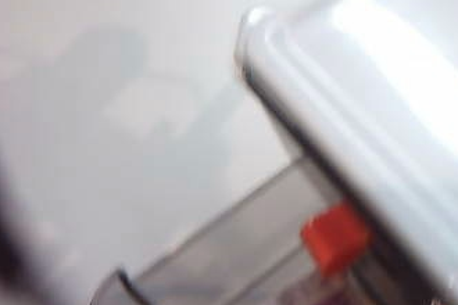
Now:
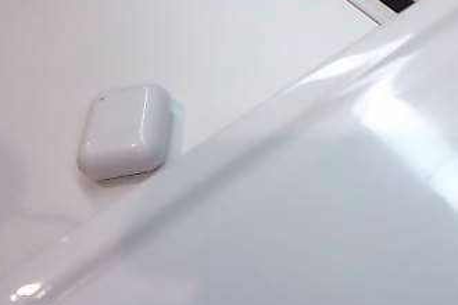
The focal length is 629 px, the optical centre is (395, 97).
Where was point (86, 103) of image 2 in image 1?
[230, 21]
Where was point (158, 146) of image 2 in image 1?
hidden
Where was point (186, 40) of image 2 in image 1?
out of view
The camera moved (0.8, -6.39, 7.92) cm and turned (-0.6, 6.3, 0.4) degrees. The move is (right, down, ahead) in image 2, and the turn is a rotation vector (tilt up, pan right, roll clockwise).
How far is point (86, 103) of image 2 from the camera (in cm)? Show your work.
Match in image 1: (230, 21)
Lens distortion: small
Corrected for the turn = (230, 21) rotated by (0.6, -6.3, -0.4) degrees = (153, 13)
Disparity in y = 13 - 103 = -90 px
Pixels from centre = 13 - 97 = -84 px
Depth = (focal length * move down - pixels from centre * move ahead) / disparity = (629 * (-6.39) - (-84) * 7.92) / (-90) = (-4019.31 - (-665.28)) / (-90) = -3354.03 / (-90) = 37.3 cm
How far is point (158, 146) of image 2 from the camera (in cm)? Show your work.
Match in image 1: hidden, so can't triangulate
Estimated depth ~ 32.9 cm
